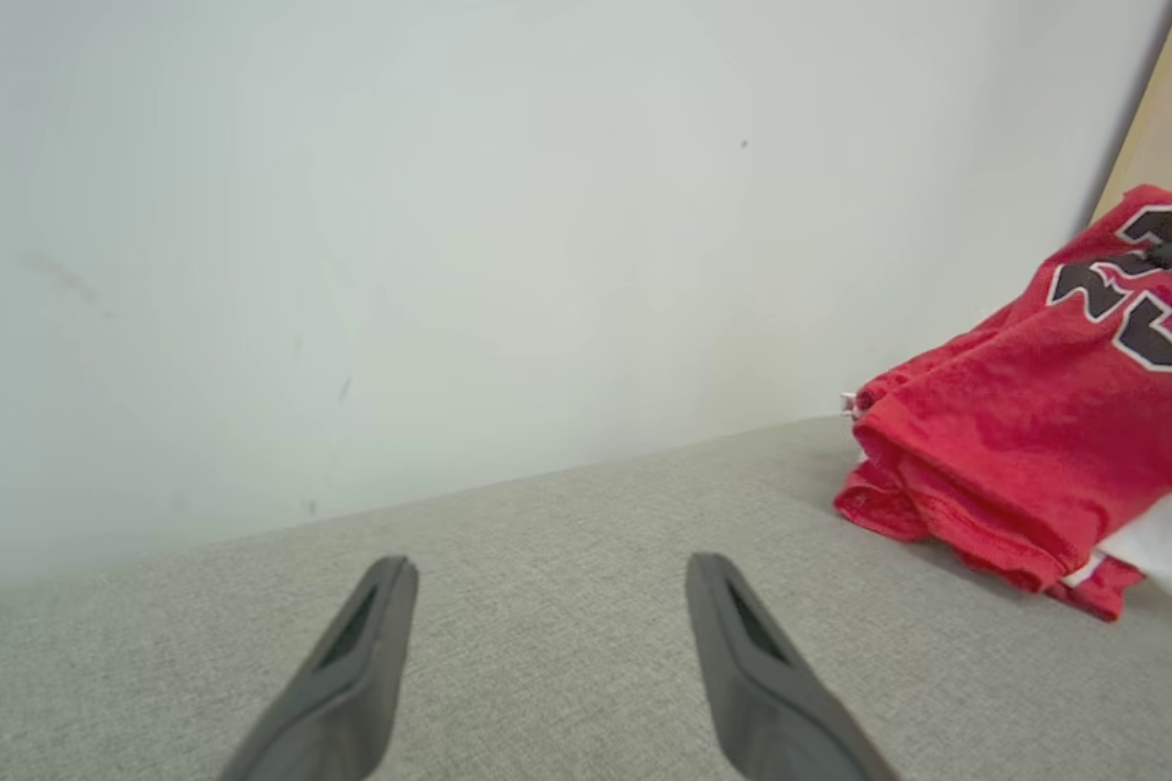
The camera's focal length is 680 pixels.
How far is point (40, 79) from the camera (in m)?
0.323
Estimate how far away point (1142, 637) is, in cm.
28.7
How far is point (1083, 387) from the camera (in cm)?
31.1
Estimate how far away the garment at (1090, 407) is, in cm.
32.1
